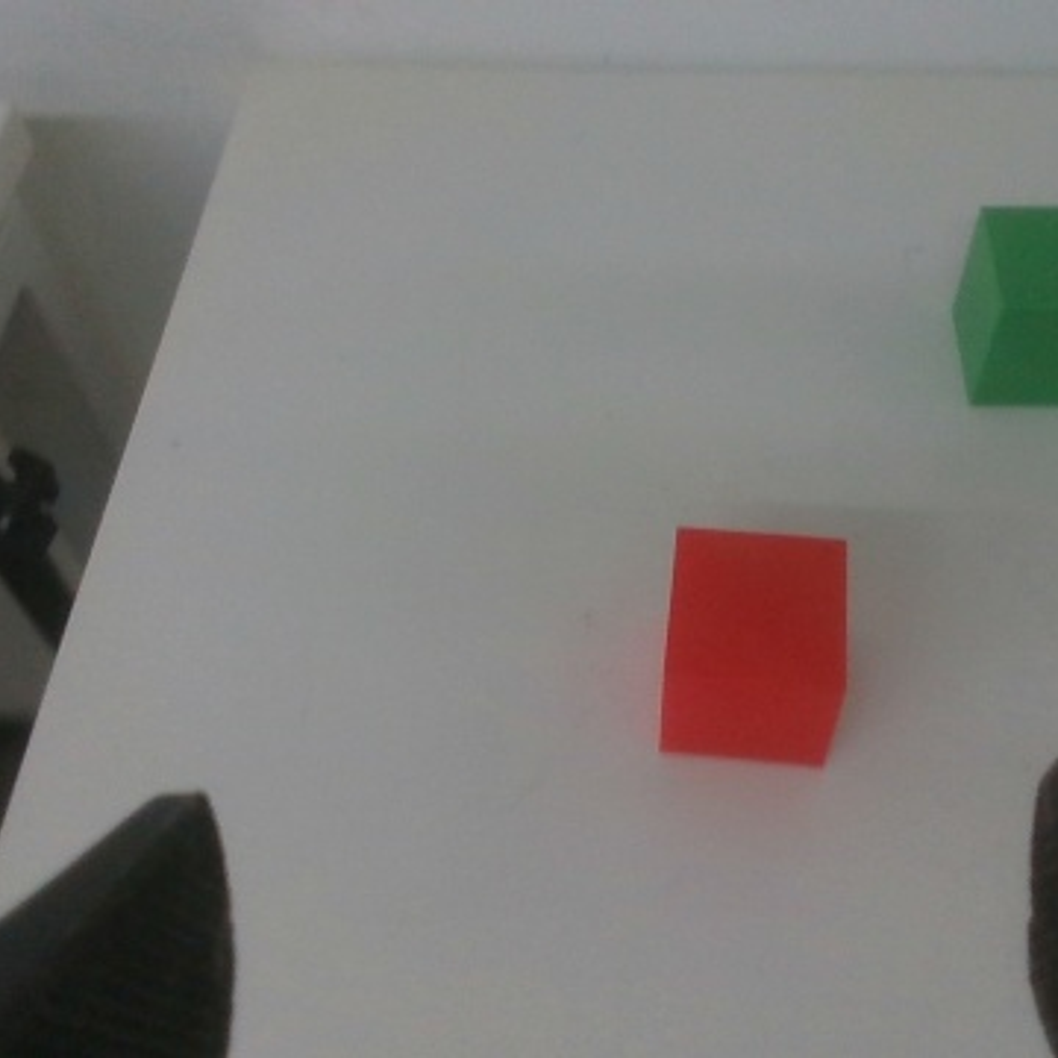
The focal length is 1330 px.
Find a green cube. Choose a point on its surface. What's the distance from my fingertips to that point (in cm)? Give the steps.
Where the fingertips would meet: at (656, 855), depth ≈ 11.9 cm
Green cube: at (1053, 307), depth ≈ 42.3 cm
Ahead = object depth - fingertip depth = 42.3 - 11.9 = 30.4 cm
Right of the fingertips ≈ 13.6 cm
Down from the fingertips ≈ -10.1 cm
Straight-line distance = √(ahead² + right² + down²) = √(30.4² + 13.6² + (-10.1)²) = 34.8 cm
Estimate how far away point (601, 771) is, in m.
0.390
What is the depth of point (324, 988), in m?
0.357
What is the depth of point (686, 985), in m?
0.355
